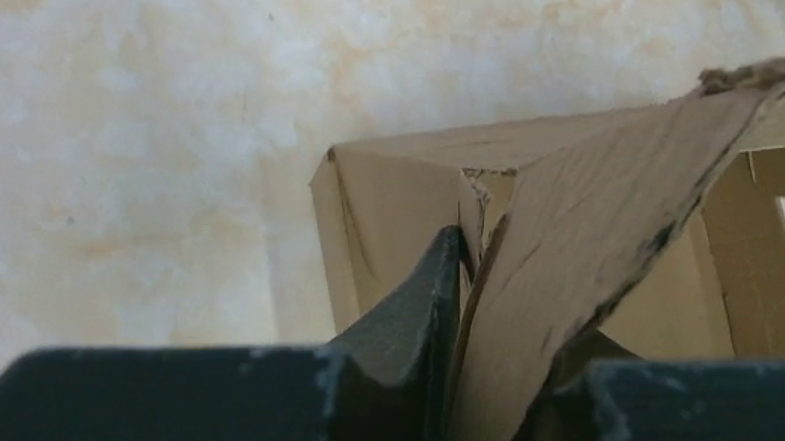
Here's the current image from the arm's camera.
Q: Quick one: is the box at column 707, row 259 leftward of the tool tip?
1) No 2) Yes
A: 1)
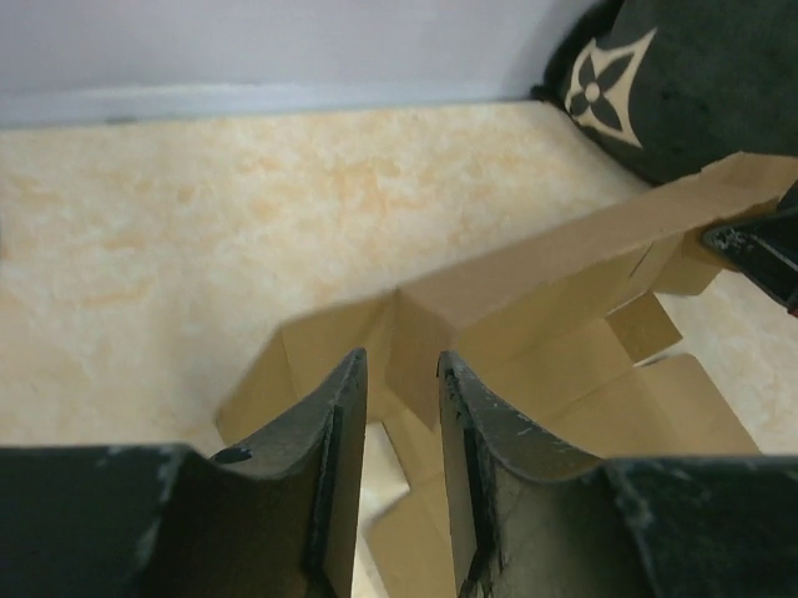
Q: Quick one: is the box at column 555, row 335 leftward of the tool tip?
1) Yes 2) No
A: 2)
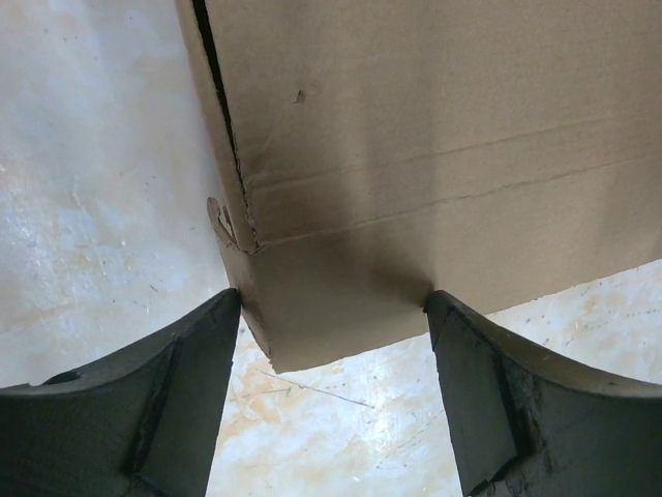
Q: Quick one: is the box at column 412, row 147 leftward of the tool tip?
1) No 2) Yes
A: 1)
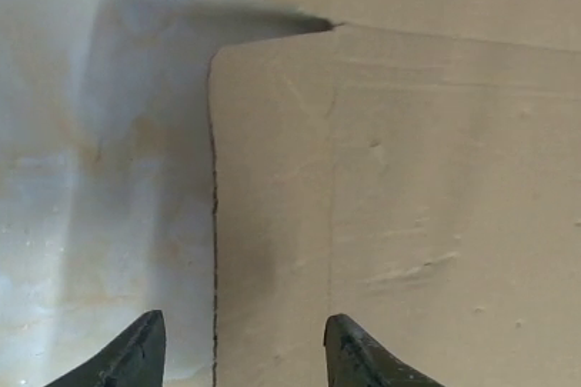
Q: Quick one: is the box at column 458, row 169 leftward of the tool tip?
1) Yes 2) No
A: 2)
